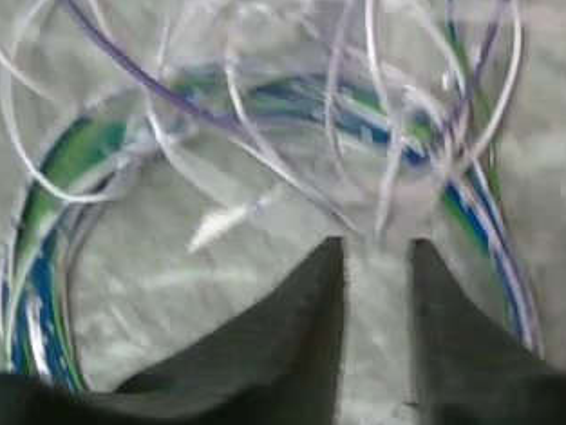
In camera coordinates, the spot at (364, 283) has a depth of 200 millimeters.
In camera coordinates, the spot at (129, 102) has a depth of 217 millimeters.
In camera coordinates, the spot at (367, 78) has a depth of 186 millimeters.
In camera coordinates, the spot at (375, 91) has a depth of 186 millimeters.
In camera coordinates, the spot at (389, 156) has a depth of 187 millimeters.
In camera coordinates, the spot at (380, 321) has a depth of 200 millimeters.
